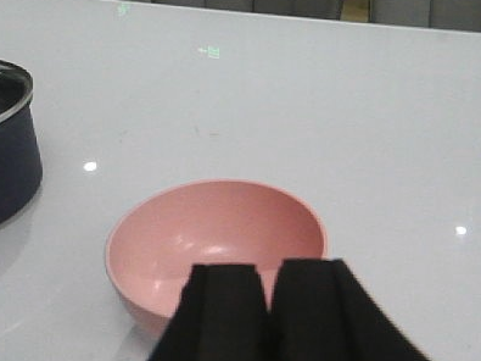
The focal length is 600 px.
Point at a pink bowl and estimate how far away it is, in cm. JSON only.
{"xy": [216, 221], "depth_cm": 42.8}
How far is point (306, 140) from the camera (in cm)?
59.5
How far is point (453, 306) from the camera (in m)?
0.399
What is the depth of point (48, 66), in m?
0.774
